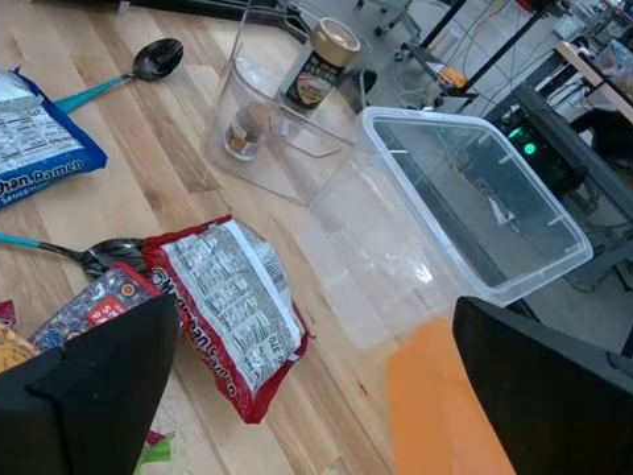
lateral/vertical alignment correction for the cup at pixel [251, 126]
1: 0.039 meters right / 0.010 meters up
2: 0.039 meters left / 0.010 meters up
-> 2: 0.039 meters left / 0.010 meters up
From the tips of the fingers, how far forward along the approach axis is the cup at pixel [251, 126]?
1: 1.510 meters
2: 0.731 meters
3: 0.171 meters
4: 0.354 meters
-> 4: 0.354 meters
